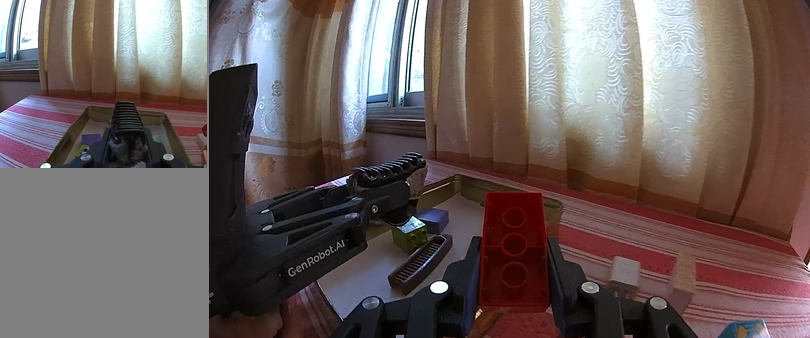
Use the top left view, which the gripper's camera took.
1. How far is the gold-rimmed tray at (65, 141) away from the surface at (175, 100)?
(1) 124.5cm
(2) 74.1cm
(3) 209.0cm
(4) 44.1cm
4
2. Depth check: is the surface at (103, 88) in front of the black ribbed hair clip at (128, 121) from the camera's point of view?
(1) No
(2) Yes
1
3. Which is at less depth: the gold-rimmed tray at (65, 141) or the surface at (133, 66)?
(1) the surface at (133, 66)
(2) the gold-rimmed tray at (65, 141)
2
